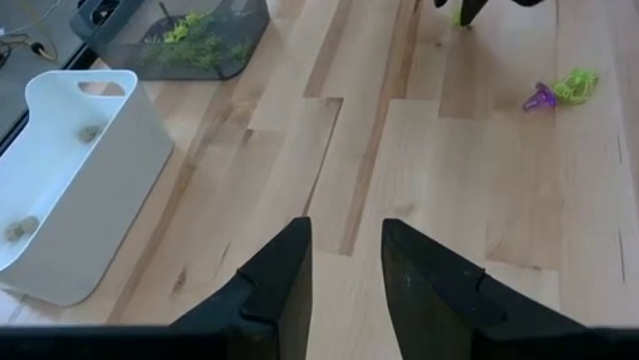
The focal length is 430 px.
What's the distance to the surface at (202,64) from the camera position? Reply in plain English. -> Looks like 45.2 cm.
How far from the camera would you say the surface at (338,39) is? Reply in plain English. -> Close to 45.6 cm.
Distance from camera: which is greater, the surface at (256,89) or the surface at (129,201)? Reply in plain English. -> The surface at (256,89) is further away.
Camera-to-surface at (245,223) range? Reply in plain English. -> 34.9 cm from the camera.
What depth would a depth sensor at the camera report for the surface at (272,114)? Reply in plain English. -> I'd estimate 41.4 cm.
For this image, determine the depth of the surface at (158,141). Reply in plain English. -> 39.6 cm, roughly.
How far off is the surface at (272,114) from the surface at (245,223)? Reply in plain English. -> Roughly 11.9 cm.
